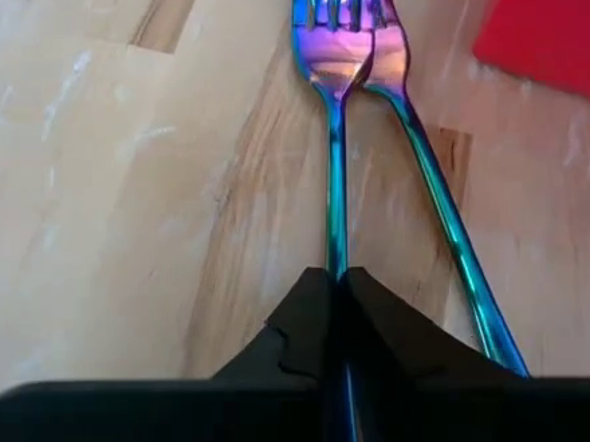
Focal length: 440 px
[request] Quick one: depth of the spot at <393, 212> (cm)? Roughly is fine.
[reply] About 12cm
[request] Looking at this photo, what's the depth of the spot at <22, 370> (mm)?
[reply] About 106mm
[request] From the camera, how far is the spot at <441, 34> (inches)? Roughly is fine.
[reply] About 5in
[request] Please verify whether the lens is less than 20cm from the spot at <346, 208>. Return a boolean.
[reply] True
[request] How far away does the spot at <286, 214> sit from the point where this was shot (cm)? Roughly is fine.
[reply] About 12cm
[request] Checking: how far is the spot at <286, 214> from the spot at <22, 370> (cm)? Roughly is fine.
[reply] About 8cm
